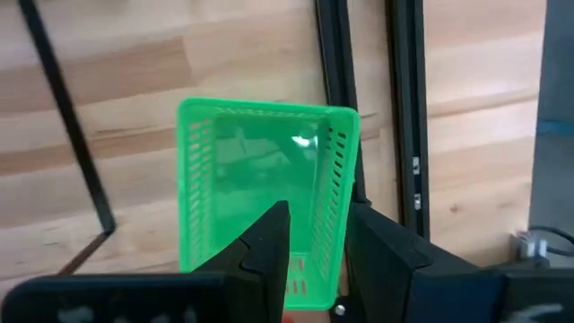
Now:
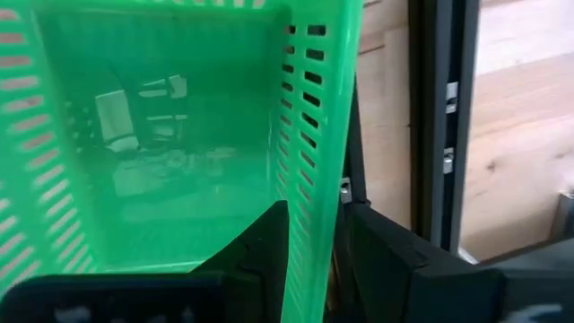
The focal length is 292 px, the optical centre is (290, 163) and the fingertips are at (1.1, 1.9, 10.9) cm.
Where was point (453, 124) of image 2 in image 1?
[418, 180]
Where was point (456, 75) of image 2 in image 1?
[418, 153]
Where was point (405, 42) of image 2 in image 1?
[391, 134]
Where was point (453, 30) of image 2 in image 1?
[414, 130]
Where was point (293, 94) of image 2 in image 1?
[329, 160]
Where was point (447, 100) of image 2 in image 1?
[414, 166]
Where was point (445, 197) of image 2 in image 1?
[417, 225]
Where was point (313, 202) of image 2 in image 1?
[337, 215]
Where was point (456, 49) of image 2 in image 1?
[416, 139]
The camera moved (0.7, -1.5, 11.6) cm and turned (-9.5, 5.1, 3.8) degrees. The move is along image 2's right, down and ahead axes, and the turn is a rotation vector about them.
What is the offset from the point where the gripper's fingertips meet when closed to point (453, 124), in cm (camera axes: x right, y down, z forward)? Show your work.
Match in image 1: (418, 180)
Lens distortion: small
Corrected for the turn = (418, 180) rotated by (9.5, -5.1, -3.8) degrees = (388, 124)
Disparity in x = 388 - 453 = -65 px
Pixels from centre = 388 - 290 = 98 px
Depth = (focal length · move right - pixels from centre · move ahead) / disparity = (292 · 0.7 - 98 · 11.6) / (-65) = (204.4 - 1136.8) / (-65) = -932.4 / (-65) = 14.3 cm
Right of the camera = (x - centre x) · depth / focal length = (453 - 290) · 14.3 / 292 = 8.0 cm
Down from the camera = (y - centre y) · depth / focal length = (124 - 163) · 14.3 / 292 = -1.9 cm
From the fingertips = (right, down, depth) - fingertips = (8.0, -1.9, 14.3) - (1.1, 1.9, 10.9) = (6.9, -3.8, 3.4) cm
Between the fingers? no
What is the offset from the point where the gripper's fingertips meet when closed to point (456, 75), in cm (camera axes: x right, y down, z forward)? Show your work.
Match in image 1: (418, 153)
Lens distortion: small
Corrected for the turn = (418, 153) rotated by (9.5, -5.1, -3.8) degrees = (388, 97)
Disparity in x = 388 - 456 = -68 px
Pixels from centre = 388 - 290 = 98 px
Depth = (focal length · move right - pixels from centre · move ahead) / disparity = (292 · 0.7 - 98 · 11.6) / (-68) = (204.4 - 1136.8) / (-68) = -932.4 / (-68) = 13.7 cm
Right of the camera = (x - centre x) · depth / focal length = (456 - 290) · 13.7 / 292 = 7.8 cm
Down from the camera = (y - centre y) · depth / focal length = (75 - 163) · 13.7 / 292 = -4.1 cm
From the fingertips = (right, down, depth) - fingertips = (7.8, -4.1, 13.7) - (1.1, 1.9, 10.9) = (6.7, -6.0, 2.8) cm
Between the fingers? no
